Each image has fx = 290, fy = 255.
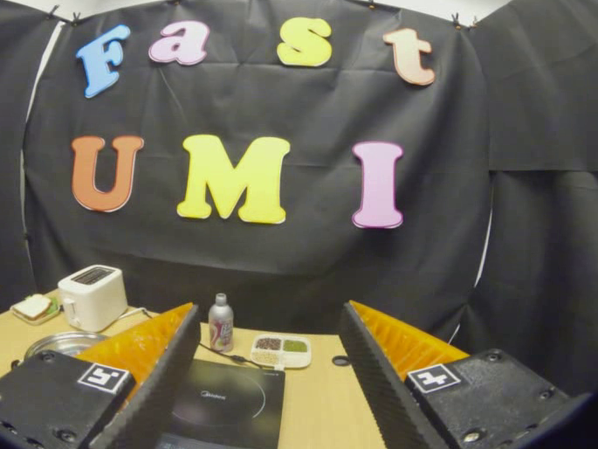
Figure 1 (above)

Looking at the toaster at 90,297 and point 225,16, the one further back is point 225,16.
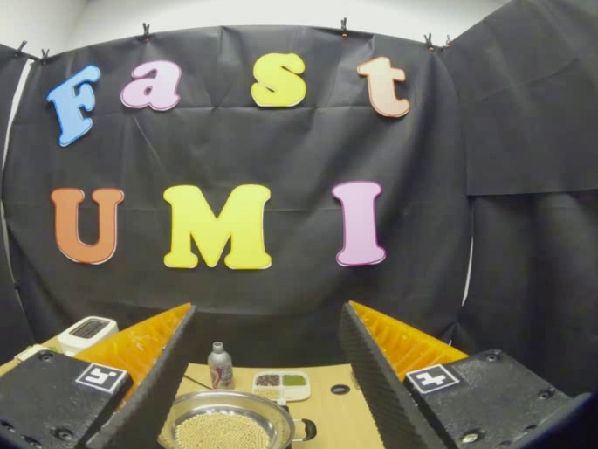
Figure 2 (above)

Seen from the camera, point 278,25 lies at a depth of 87 centimetres.
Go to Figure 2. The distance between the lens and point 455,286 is 90 centimetres.
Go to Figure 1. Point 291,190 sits 84 centimetres from the camera.
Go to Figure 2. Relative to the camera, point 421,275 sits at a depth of 90 centimetres.
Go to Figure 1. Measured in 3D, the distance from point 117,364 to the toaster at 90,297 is 69 centimetres.
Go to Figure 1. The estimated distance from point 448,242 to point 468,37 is 100 centimetres.
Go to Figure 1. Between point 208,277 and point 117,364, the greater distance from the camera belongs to point 208,277.
